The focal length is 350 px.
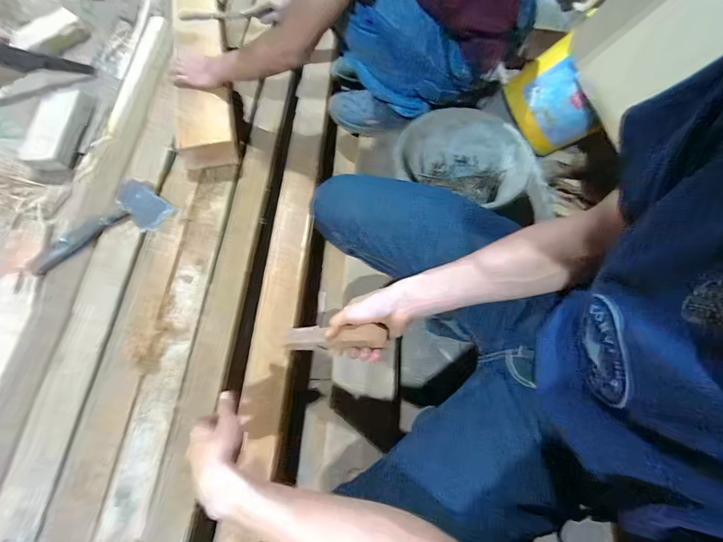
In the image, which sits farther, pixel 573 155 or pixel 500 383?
pixel 573 155

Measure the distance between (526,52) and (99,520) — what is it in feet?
5.007

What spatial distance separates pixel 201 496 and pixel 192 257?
481 millimetres

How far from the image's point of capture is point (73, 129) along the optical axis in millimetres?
1005

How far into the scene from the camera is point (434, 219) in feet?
1.646

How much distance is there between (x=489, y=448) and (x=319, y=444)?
323 mm

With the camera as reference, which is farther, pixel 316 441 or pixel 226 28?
pixel 226 28

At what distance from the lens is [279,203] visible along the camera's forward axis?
2.644 ft

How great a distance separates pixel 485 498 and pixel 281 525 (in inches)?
9.13

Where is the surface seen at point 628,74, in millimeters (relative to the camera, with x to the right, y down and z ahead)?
(607, -449, 766)

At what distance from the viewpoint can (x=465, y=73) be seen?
742 mm

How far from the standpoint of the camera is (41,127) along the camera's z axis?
1005mm

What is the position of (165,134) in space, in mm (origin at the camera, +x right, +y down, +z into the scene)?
(-476, -333, 836)

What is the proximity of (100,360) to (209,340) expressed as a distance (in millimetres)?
186

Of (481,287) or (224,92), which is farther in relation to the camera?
(224,92)

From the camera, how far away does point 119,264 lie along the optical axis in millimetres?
698

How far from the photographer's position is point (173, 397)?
607 mm

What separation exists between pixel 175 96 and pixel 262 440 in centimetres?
78.7

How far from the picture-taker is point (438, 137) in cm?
83.6

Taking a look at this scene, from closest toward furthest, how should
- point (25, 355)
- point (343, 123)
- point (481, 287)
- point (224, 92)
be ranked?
1. point (481, 287)
2. point (25, 355)
3. point (224, 92)
4. point (343, 123)

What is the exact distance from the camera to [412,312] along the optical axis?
1.529ft

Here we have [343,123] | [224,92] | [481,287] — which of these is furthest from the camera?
[343,123]

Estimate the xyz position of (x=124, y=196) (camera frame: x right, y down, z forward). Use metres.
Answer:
(-0.501, -0.159, 0.730)
